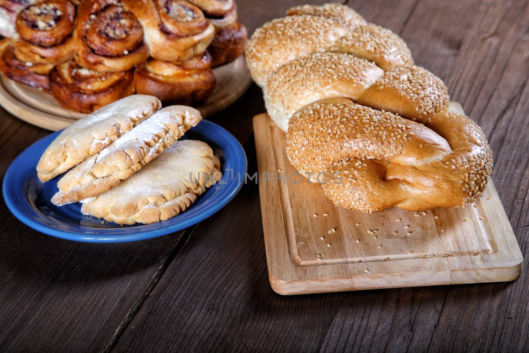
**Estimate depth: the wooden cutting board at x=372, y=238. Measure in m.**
approximately 0.538m

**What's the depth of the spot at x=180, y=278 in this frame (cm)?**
approximately 53.0cm

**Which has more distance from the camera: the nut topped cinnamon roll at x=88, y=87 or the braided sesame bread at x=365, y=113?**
the nut topped cinnamon roll

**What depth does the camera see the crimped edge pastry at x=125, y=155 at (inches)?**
approximately 20.3in

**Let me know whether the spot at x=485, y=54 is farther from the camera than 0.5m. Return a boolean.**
true

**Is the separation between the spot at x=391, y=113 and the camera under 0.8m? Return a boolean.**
true

